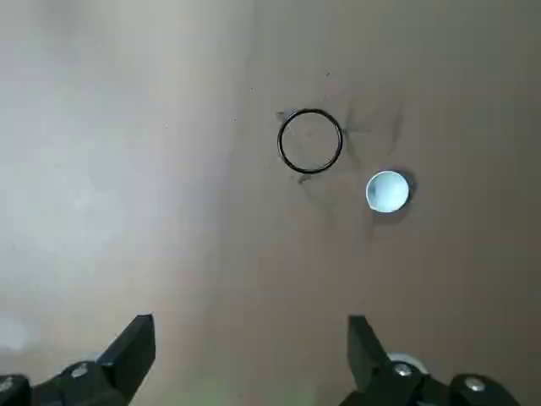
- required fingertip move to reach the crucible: 19.5 cm to the right / 3.4 cm up / 38.2 cm forward
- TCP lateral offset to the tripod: 7.0 cm to the right
